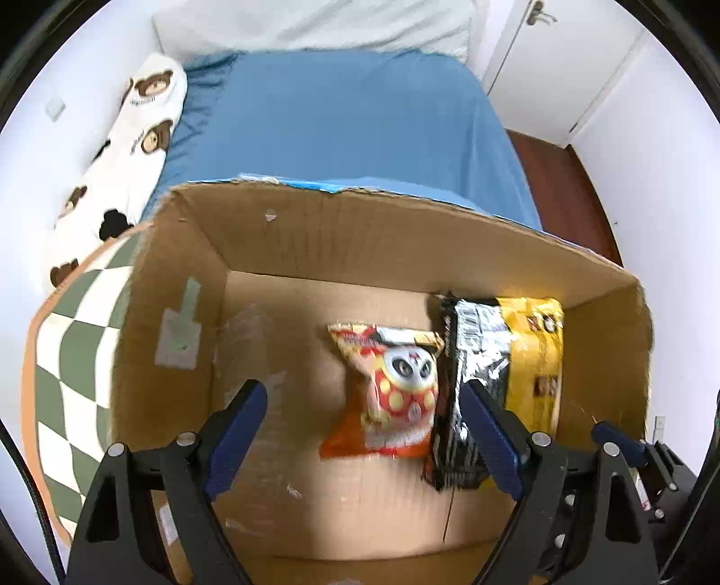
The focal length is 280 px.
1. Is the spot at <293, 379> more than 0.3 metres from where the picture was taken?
no
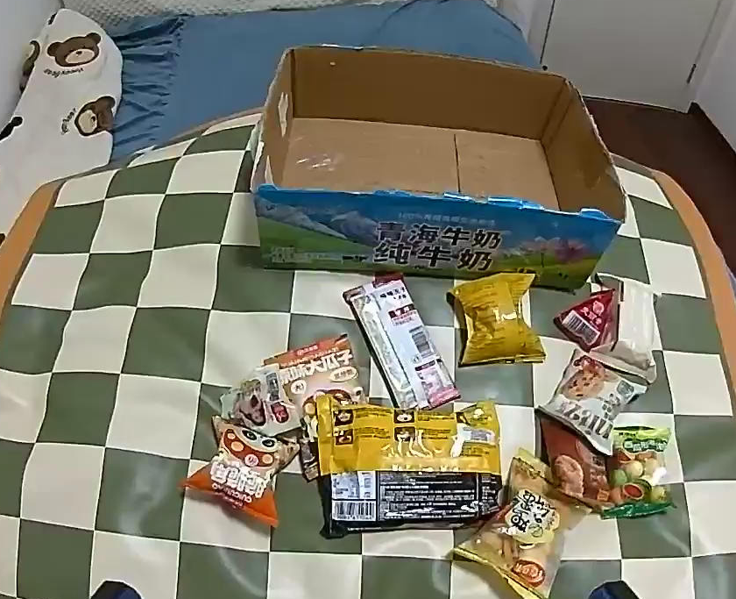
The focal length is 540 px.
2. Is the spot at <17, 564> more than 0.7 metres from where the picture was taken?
no
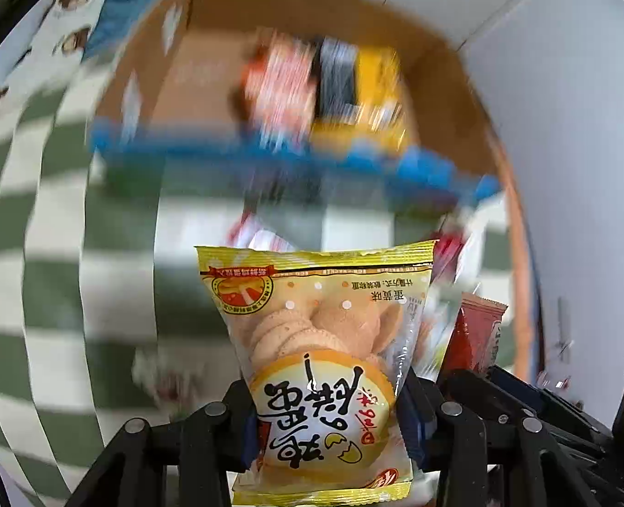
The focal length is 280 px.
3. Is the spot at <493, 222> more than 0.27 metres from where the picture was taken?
yes
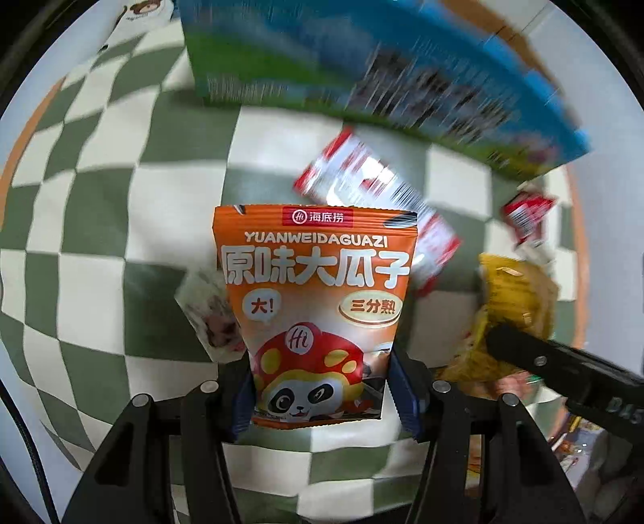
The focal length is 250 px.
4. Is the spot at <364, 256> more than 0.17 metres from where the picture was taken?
no
